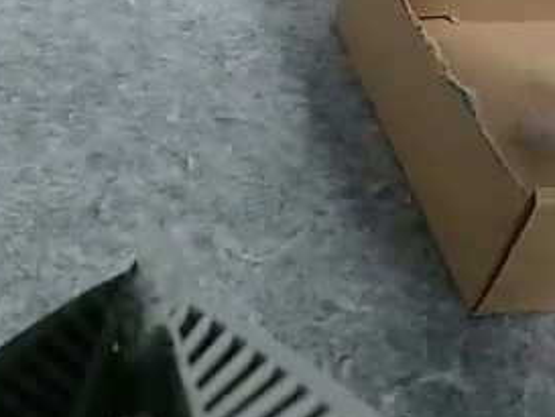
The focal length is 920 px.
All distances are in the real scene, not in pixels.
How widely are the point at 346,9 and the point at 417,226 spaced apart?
0.103m

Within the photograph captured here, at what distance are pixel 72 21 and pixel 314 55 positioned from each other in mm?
95

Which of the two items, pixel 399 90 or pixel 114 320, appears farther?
pixel 399 90

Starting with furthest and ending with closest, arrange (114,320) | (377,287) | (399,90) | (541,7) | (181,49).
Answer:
(541,7) > (181,49) > (399,90) > (377,287) > (114,320)

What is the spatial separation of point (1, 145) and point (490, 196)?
153mm

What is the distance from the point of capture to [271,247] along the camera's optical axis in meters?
0.283

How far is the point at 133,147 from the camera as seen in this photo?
30.3 cm

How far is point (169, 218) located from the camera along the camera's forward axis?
283mm

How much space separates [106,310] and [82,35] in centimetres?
24.4

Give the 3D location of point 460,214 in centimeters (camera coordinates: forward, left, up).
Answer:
(27.8, -5.4, -0.2)

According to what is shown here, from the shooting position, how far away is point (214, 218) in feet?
0.939

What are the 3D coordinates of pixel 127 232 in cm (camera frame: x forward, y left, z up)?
(27.6, 4.6, -0.7)

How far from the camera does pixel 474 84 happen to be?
1.169 ft

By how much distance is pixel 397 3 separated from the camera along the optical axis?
30.6 cm

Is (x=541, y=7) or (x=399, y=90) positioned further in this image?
(x=541, y=7)

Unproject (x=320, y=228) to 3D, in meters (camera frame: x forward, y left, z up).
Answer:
(0.291, -0.013, -0.006)

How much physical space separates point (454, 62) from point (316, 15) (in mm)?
58

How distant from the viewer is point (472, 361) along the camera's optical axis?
0.873 ft

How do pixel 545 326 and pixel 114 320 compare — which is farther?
pixel 545 326

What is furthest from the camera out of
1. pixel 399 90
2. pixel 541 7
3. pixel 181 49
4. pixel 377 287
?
pixel 541 7

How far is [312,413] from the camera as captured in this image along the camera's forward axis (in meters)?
0.095

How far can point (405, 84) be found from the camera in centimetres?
30.6

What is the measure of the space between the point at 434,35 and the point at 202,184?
0.132 meters
